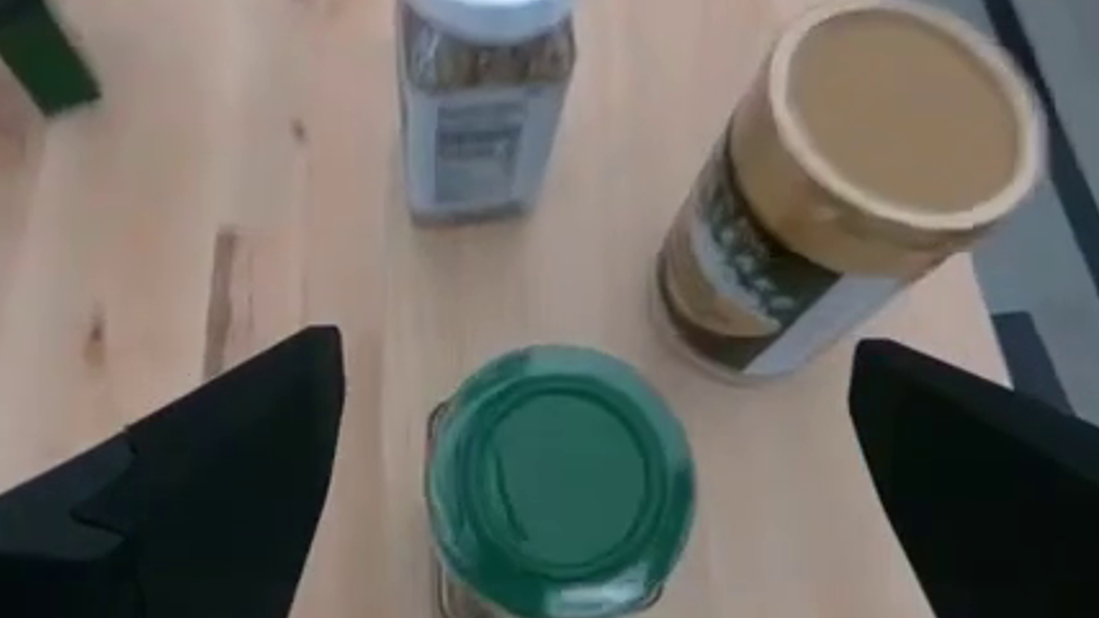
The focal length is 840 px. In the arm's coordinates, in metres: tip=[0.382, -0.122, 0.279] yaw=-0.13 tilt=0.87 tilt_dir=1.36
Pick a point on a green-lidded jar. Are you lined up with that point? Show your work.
Green-lidded jar: pixel (557, 480)
Where the gripper would land if lowered vertically: (567, 436)
Gap right in the picture ≈ -0.001 m
Gap up in the picture ≈ -0.007 m
Picture right, in the arm's axes = (cos(yaw), sin(yaw)) = (cos(-0.13), sin(-0.13)) = (0.992, -0.130)
Picture up, in the arm's axes = (-sin(yaw), cos(yaw)) = (0.130, 0.992)
Move = gap right × picture right + gap up × picture up = -0.001 × (0.992, -0.130) + (-0.007) × (0.130, 0.992) = (-0.002, -0.007) m
Target = tip + move = (0.382, -0.122) + (-0.002, -0.007) = (0.380, -0.129) m
Distance to move = √((-0.002)² + (-0.007)²) = 0.007 m
Lined up (within 0.02 m)? 0.007 < 0.02, so yes
